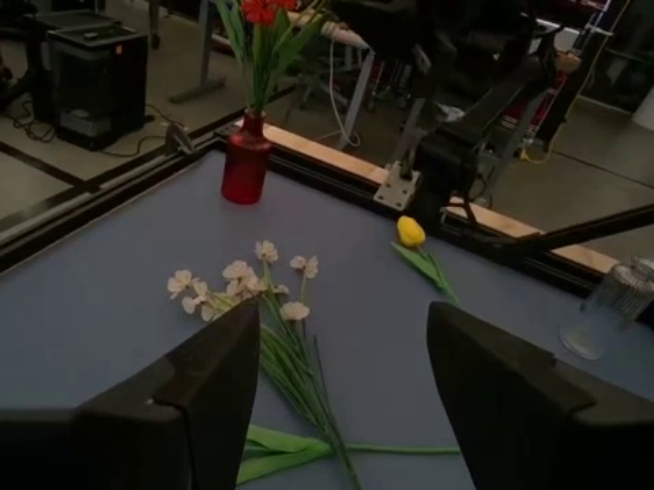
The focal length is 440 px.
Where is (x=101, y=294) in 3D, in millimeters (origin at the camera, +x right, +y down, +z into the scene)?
(-224, 49, 428)

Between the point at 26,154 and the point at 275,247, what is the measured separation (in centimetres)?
209.5

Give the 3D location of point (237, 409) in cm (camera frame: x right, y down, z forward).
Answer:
(-1.7, 3.1, 8.2)

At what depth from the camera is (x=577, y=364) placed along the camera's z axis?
536mm

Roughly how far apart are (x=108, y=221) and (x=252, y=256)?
178 millimetres

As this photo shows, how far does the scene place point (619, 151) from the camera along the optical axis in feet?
16.256

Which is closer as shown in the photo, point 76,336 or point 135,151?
point 76,336

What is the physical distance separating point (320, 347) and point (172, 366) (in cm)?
38.8

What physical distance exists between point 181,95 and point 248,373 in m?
3.388

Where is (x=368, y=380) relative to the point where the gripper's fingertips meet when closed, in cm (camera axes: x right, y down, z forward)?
(3.5, 11.2, 32.1)

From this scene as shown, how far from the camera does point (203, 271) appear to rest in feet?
1.618

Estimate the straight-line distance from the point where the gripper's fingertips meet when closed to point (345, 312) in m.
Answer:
0.397

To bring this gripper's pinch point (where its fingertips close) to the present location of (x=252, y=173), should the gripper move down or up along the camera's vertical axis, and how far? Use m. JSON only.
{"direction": "up", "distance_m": 0.118}

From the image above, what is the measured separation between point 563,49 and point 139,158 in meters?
2.221

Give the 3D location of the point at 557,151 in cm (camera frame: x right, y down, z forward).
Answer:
(224.2, -90.7, 437.0)

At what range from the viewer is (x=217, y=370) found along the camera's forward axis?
2.73 inches

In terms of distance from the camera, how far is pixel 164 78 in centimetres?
335.2

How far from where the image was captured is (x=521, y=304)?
2.003 feet

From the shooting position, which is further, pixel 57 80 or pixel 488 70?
pixel 57 80

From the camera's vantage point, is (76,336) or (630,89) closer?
(76,336)

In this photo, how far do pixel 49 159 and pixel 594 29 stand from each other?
385.4 centimetres

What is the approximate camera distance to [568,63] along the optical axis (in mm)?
2173

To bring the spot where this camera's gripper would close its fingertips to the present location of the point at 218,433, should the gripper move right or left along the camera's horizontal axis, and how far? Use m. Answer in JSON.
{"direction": "left", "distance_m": 0.023}

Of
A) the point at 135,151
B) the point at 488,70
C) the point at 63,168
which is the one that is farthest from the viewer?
the point at 135,151

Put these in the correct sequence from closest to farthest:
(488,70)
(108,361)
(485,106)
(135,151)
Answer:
(108,361)
(488,70)
(485,106)
(135,151)

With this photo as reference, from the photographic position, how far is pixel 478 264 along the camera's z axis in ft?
2.188

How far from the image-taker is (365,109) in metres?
3.586
